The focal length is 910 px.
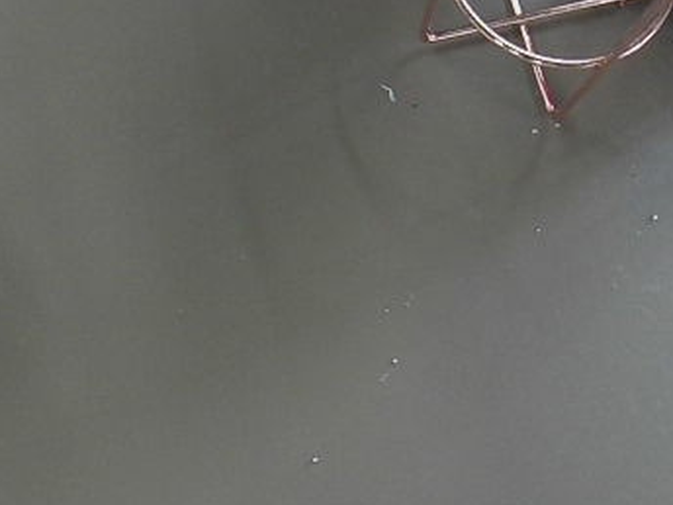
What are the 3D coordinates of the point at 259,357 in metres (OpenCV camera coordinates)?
(-0.028, 0.039, 0.341)

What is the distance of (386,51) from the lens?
0.365 metres

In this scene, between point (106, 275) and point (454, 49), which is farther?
point (454, 49)

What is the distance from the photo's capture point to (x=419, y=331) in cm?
34.6

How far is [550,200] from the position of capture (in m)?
0.358

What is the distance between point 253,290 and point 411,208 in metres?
0.069

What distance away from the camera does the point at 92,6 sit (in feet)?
1.187

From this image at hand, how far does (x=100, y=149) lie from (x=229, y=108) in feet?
0.166

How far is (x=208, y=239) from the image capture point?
0.348 meters

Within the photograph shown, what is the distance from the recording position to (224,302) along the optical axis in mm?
344

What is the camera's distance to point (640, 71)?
0.370 meters

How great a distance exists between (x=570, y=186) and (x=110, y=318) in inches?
7.25

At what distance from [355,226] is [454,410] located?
8.0cm

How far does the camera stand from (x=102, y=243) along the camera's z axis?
13.61 inches

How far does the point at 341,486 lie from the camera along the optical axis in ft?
1.094

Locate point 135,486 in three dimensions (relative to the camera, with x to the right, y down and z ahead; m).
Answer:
(-0.071, 0.083, 0.330)

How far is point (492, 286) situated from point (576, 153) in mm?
66

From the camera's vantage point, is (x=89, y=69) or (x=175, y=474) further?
(x=89, y=69)

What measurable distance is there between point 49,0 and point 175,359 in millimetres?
146

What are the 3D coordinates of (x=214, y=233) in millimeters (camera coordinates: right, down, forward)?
(-46, -7, 349)
